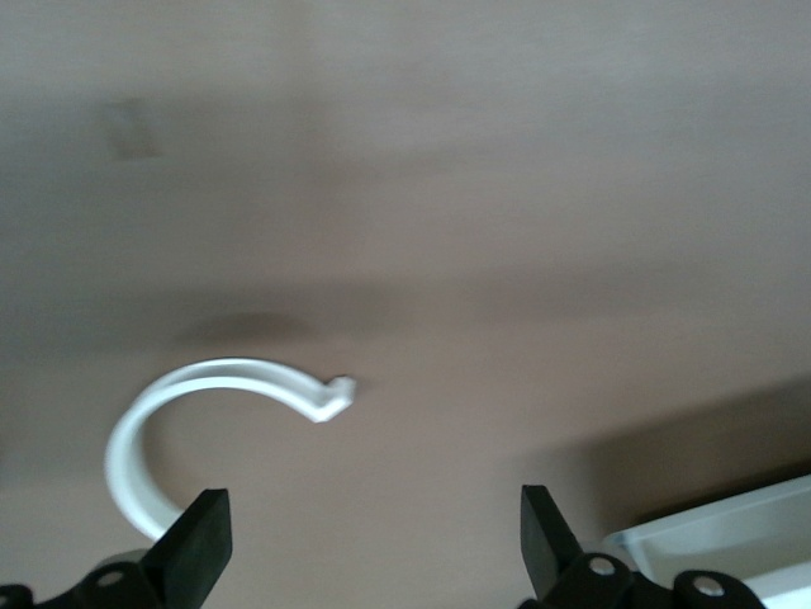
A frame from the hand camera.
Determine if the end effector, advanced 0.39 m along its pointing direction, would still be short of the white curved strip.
no
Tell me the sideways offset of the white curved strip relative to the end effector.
left: 0.051 m
